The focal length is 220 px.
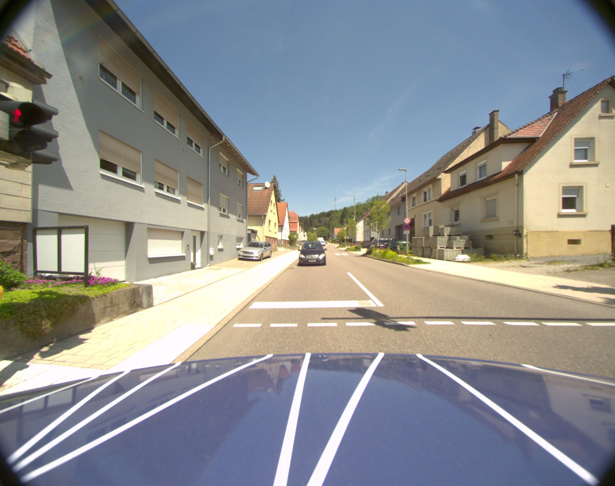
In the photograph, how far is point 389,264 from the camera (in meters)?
14.7

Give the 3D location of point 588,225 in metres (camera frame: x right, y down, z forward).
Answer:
(15.43, -1.12, 11.91)

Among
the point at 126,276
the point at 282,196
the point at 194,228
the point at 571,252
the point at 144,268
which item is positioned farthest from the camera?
the point at 282,196

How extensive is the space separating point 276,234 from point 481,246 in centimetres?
2419

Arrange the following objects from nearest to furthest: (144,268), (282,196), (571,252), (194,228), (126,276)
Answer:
(126,276)
(144,268)
(194,228)
(571,252)
(282,196)

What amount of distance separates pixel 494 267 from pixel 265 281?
11.6m

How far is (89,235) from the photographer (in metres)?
6.48

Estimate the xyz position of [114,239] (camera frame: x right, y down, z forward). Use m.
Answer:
(-6.51, -0.19, 7.24)

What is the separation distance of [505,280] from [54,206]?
559 inches

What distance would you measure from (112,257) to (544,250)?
20.3 meters

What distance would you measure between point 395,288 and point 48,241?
877 centimetres

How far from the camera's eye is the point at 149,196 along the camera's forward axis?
27.0ft

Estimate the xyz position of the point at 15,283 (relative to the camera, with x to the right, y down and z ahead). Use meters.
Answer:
(-5.27, 0.68, 3.88)

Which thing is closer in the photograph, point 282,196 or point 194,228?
point 194,228

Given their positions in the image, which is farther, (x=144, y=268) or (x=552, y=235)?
(x=552, y=235)

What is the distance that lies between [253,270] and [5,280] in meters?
9.10

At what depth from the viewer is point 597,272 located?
8.28m

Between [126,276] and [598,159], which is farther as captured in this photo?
[598,159]

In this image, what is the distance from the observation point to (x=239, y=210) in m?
17.9

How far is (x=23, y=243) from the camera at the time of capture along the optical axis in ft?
15.5

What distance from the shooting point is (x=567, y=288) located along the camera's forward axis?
266 inches

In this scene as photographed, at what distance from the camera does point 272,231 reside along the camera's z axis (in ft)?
96.1

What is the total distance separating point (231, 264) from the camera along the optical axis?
47.1 feet
